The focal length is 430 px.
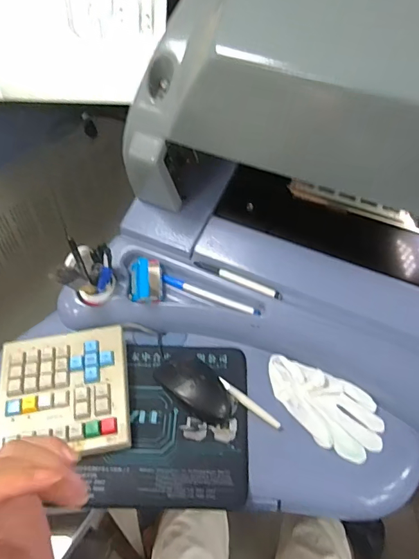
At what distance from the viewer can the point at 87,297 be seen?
611mm

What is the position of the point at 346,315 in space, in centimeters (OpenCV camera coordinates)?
(19.8, 5.2, 62.0)

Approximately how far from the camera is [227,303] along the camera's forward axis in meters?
0.59

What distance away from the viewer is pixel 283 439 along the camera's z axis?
52.0 centimetres

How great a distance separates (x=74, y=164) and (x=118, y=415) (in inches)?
30.31

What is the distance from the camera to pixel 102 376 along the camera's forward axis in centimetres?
53.8

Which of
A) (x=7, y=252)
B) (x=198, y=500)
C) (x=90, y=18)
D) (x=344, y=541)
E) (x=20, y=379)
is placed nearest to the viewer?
(x=198, y=500)

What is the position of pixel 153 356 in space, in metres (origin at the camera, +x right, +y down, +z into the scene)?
(-0.077, 0.106, 0.590)

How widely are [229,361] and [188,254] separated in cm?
16.2

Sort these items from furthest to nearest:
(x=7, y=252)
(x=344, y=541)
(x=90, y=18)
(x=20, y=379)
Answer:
1. (x=7, y=252)
2. (x=344, y=541)
3. (x=90, y=18)
4. (x=20, y=379)

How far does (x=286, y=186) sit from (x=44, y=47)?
40.9 cm

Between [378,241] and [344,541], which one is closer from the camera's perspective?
[378,241]

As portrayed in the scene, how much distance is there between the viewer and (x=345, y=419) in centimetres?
52.7

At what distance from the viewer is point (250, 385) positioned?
0.56m

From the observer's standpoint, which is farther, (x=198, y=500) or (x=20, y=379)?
(x=20, y=379)

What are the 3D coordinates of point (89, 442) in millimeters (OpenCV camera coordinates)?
(-139, 188, 495)

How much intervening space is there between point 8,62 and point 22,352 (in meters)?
0.43

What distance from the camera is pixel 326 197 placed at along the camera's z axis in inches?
23.95

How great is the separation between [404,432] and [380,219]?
0.905 feet

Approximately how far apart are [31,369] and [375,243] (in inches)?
19.43

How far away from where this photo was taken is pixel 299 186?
621mm

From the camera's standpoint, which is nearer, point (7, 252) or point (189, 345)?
point (189, 345)

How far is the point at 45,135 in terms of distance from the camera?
0.83 m
